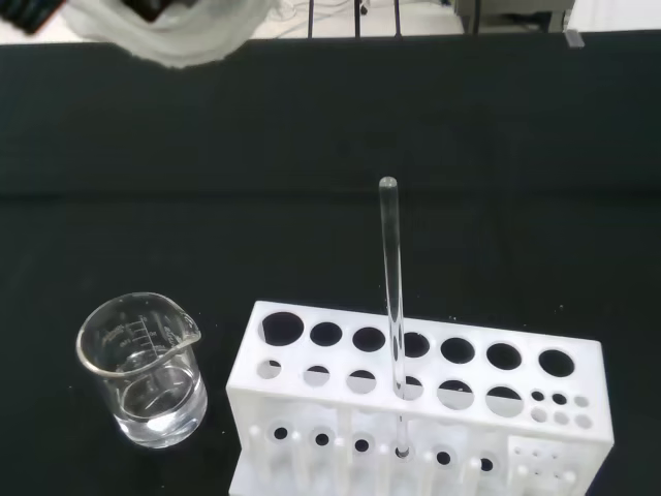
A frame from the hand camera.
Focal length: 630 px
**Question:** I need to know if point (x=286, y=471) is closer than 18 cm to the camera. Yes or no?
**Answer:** No

